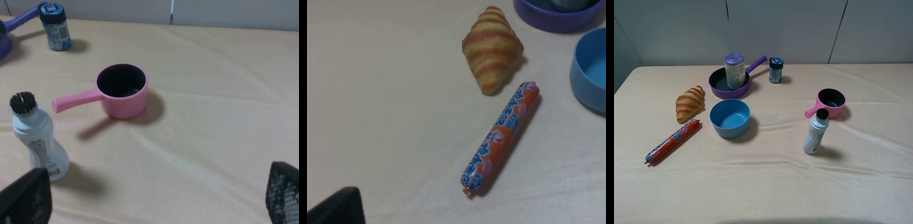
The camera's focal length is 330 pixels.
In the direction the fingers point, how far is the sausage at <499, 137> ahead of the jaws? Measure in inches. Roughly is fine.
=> About 10 inches
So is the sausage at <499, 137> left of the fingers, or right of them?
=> Right
